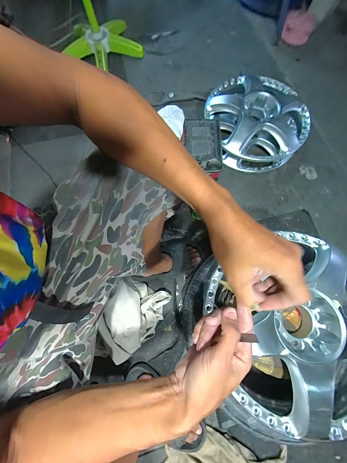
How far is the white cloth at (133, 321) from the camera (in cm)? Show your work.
Edge pixels: (145, 283), (115, 364)
True size ≈ 28.5 cm
Apparent size = √((145 - 115)² + (364 - 283)²) = 86 px
Focal length ≈ 170 px
Depth = focal length × true size / apparent size = 170 × 28.5 / 86 = 56.3 cm
